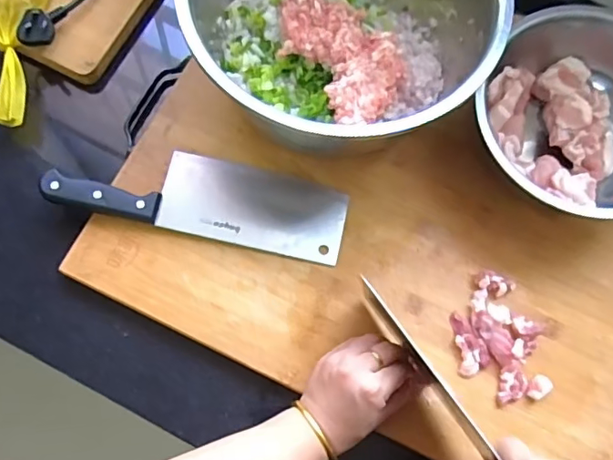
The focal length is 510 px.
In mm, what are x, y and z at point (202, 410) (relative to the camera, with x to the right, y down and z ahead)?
(-95, 165, 446)

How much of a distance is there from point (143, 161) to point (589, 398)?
468 mm

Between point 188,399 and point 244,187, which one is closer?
point 188,399

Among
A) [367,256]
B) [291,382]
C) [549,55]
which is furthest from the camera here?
[549,55]

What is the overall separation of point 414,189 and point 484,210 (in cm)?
6.9

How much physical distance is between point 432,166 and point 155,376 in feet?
1.09

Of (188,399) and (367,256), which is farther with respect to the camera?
(367,256)

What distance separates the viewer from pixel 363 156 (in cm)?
52.7

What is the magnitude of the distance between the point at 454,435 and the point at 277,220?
25.2 centimetres

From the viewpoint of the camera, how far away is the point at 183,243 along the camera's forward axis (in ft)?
1.58

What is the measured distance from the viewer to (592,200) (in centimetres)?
49.4

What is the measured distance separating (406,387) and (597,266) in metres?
0.22

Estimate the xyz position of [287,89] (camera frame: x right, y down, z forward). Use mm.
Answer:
(-20, -132, 521)

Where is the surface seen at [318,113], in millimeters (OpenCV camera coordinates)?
(9, -103, 490)

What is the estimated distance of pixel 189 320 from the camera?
0.46m

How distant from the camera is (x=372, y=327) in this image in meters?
0.47

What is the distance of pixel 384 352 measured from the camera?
0.41 m

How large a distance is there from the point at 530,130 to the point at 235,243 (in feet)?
1.07

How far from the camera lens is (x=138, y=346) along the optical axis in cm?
45.8

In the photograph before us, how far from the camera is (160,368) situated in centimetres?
45.0

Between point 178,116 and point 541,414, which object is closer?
point 541,414

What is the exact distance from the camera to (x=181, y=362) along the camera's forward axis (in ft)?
1.48

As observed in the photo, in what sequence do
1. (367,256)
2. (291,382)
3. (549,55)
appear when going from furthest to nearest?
(549,55)
(367,256)
(291,382)
